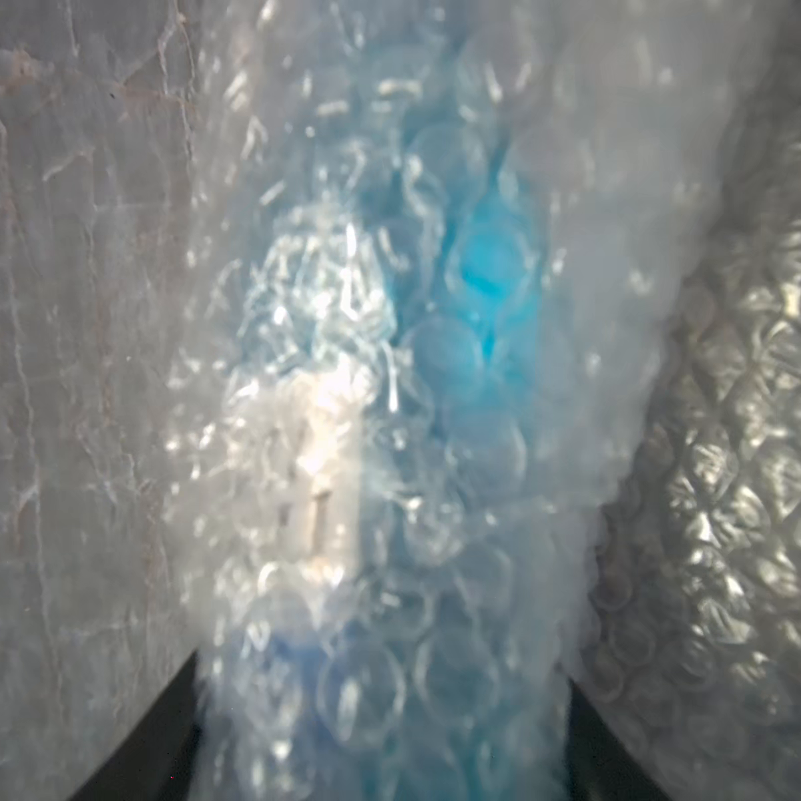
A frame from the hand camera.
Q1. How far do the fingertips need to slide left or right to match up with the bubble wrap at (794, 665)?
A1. 8.5 cm to the right.

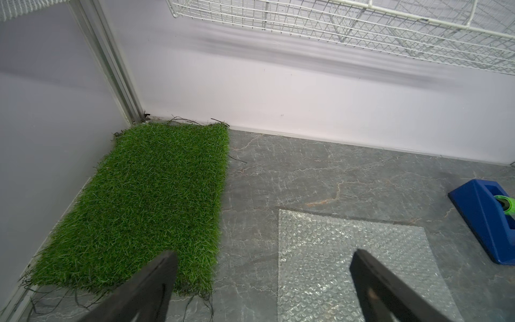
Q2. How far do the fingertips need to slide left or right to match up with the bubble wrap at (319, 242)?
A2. 11.4 cm to the right.

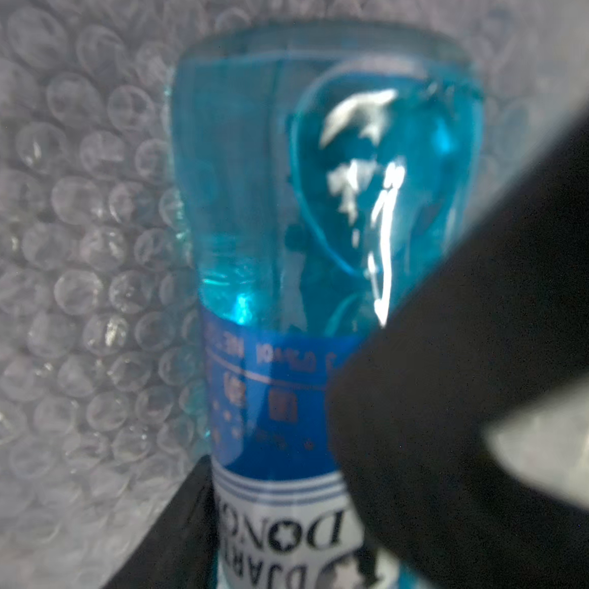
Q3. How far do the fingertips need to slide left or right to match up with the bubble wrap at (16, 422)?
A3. 7.4 cm to the left.

